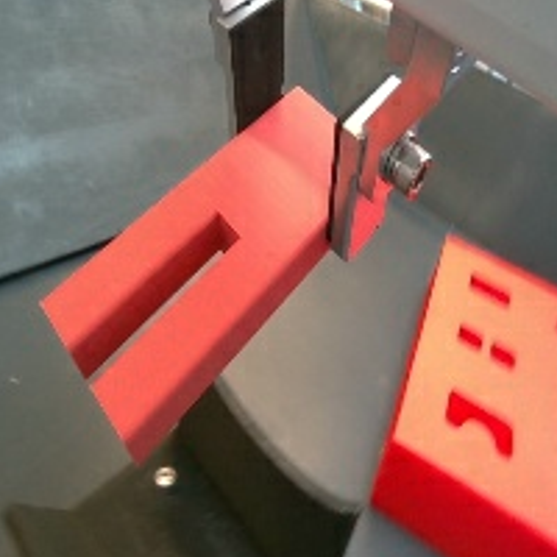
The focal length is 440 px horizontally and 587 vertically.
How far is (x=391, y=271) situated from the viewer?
466mm

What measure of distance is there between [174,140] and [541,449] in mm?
380

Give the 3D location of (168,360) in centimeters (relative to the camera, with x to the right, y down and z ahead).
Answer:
(-2.6, 1.5, 10.5)

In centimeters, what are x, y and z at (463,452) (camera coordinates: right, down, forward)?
(10.9, 7.7, 25.6)

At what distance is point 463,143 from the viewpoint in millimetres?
539

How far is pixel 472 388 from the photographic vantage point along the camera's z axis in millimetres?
294

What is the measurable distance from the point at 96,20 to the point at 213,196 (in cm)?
37.5

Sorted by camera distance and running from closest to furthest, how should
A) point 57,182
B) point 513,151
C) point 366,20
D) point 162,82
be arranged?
point 57,182 < point 162,82 < point 513,151 < point 366,20

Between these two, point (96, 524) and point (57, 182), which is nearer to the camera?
point (96, 524)

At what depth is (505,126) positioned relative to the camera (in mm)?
509

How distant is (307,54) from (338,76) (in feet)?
0.17

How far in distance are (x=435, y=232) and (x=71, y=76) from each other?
0.43 meters

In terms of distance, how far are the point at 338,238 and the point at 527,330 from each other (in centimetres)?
29.6

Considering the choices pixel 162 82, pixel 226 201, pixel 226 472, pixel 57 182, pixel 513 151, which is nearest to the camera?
pixel 226 201

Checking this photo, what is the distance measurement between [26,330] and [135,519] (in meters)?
0.15

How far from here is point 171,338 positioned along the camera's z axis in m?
0.11

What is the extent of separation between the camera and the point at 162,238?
0.12 m

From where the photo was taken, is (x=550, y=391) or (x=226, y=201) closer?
(x=226, y=201)

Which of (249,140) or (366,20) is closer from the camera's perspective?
(249,140)

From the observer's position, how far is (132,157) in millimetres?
420

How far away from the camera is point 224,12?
12.4cm

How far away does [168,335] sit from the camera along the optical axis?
108 mm

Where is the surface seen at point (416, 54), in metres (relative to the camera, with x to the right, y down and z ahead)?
(0.032, -0.039, 0.098)
